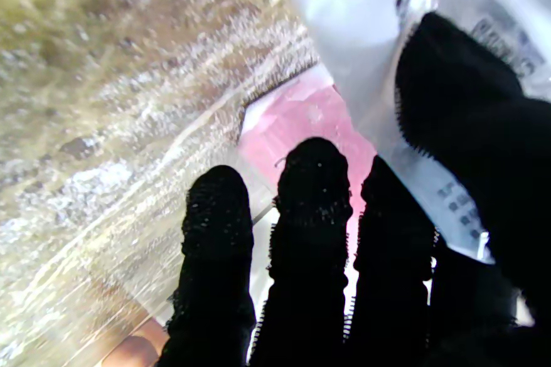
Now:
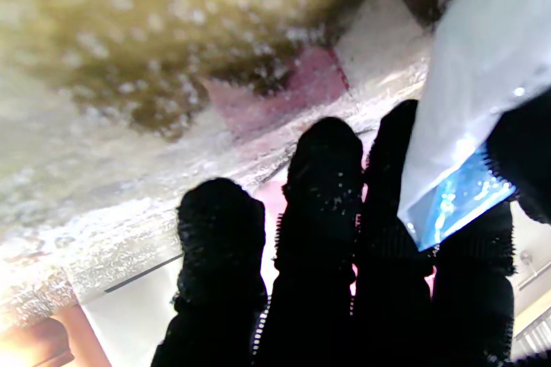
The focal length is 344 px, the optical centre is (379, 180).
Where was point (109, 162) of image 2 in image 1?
[56, 118]
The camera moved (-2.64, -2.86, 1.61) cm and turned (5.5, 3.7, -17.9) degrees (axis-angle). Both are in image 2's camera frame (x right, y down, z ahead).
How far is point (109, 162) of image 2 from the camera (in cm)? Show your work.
In image 1: (56, 118)
Lens distortion: too large to triangulate
Depth by eye ≈ 6.4 cm
